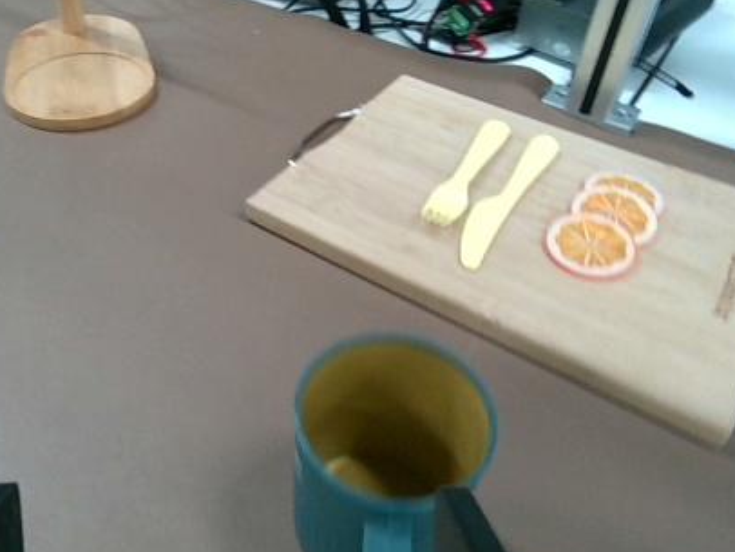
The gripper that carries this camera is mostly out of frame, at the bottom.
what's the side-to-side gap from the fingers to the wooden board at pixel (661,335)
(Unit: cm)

Probably 24.4 cm to the right.

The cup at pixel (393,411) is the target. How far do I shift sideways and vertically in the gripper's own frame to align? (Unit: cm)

Move the gripper 6.9 cm to the right and 2.7 cm down.

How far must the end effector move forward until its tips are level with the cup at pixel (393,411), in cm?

Approximately 17.7 cm.

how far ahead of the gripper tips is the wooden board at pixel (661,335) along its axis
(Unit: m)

Still 0.256 m.

